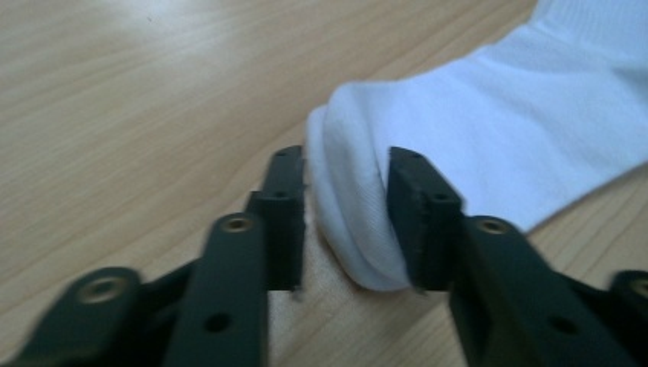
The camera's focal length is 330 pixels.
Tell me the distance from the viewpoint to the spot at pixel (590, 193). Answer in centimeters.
14.0 cm
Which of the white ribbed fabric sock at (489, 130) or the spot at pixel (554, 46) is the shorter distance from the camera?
the white ribbed fabric sock at (489, 130)
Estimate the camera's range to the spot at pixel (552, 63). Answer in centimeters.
17.3 cm
